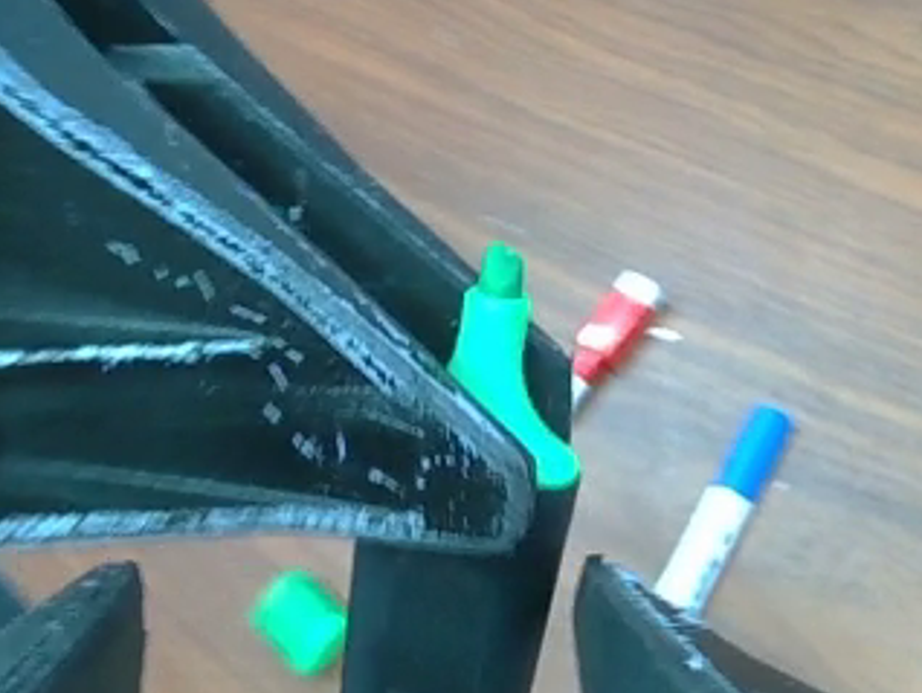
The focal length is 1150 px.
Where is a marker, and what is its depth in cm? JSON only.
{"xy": [726, 505], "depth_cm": 35.9}
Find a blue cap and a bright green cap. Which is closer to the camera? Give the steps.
Blue cap: pixel (758, 453), depth ~ 35.7 cm
Bright green cap: pixel (300, 619), depth ~ 40.6 cm
Depths: 35.7 < 40.6
Closer: blue cap
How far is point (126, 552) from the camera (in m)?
0.47
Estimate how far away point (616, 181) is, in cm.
41.9
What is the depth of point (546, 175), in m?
0.43
